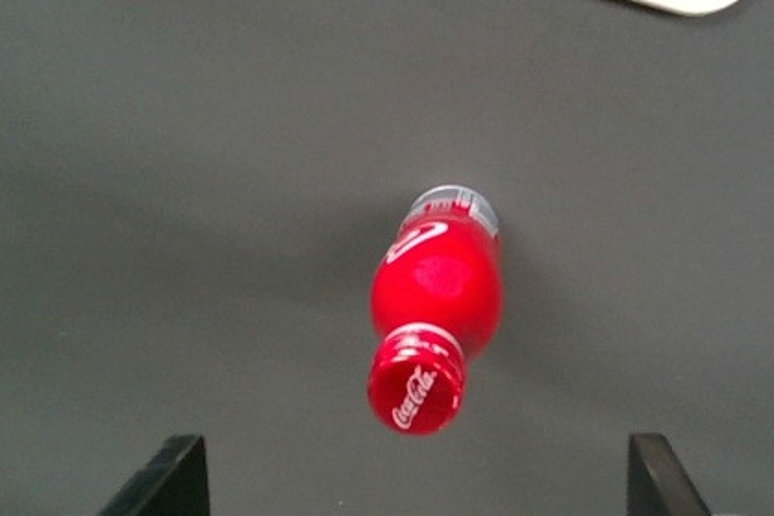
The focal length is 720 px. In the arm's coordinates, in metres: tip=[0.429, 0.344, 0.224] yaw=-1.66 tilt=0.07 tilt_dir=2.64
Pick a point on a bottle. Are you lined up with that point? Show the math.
Bottle: at (436, 285)
Spot straight below the gripper: (438, 287)
Error right in the image ~ -0.001 m
Error up in the image ~ 0.000 m
Image right, in the arm's axes = (cos(yaw), sin(yaw)) = (cos(-1.66), sin(-1.66)) = (-0.089, -0.996)
Image up, in the arm's axes = (-sin(yaw), cos(yaw)) = (0.996, -0.089)
Move = error right * image right + error up * image up = -0.001 * (-0.089, -0.996) + 0.000 * (0.996, -0.089) = (0.000, 0.001) m
Target = tip + move = (0.429, 0.344) + (0.000, 0.001) = (0.429, 0.345) m
Distance to move = sqrt(0.000**2 + 0.001**2) = 0.001 m
Lined up (within 0.02 m)? 0.001 < 0.02, so yes
